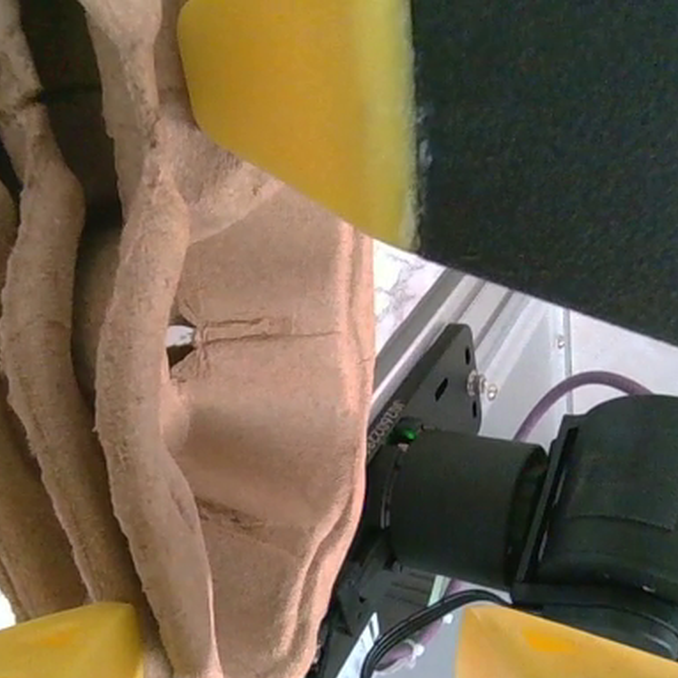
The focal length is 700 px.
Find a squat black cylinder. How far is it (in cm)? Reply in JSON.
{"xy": [462, 491], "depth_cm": 26.9}
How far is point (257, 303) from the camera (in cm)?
14.9
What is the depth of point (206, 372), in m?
0.161
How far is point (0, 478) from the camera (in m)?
0.088
